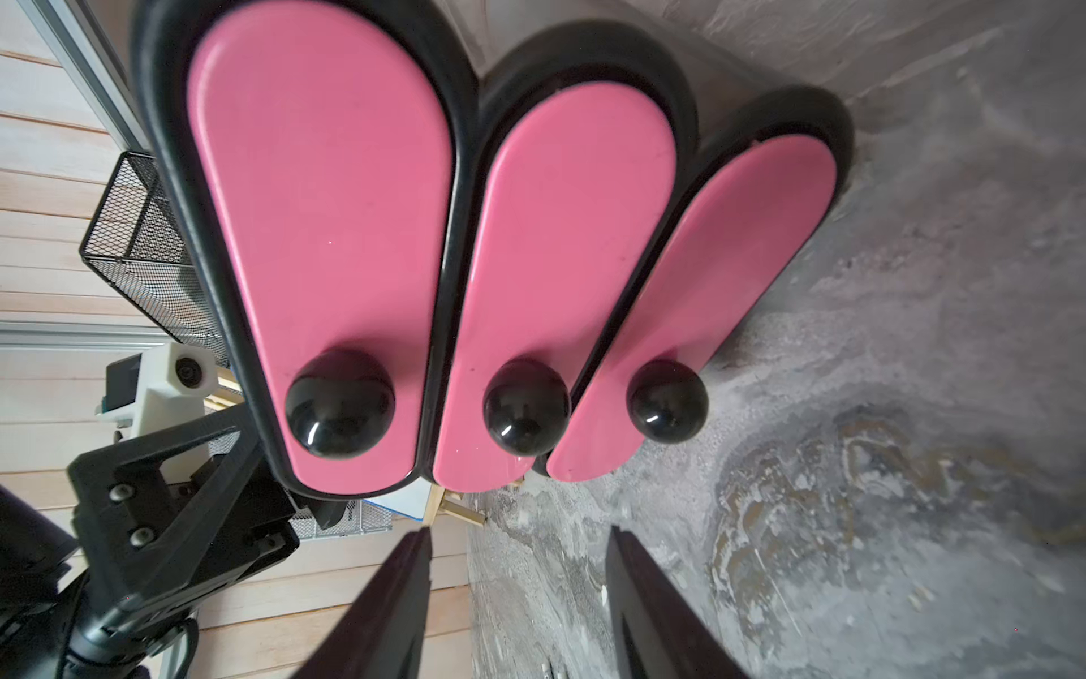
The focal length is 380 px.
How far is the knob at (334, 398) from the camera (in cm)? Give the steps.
Real size ≈ 2.9 cm
Opposite edges: (303, 367), (378, 442)
Size in the image = √((378 − 303)² + (442 − 367)²) = 106 px
Depth = focal length × real size ÷ size in the image = 380 × 2.9 ÷ 106 = 10.4 cm
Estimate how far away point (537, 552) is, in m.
0.372
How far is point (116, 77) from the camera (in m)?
0.306
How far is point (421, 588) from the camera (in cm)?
8.7
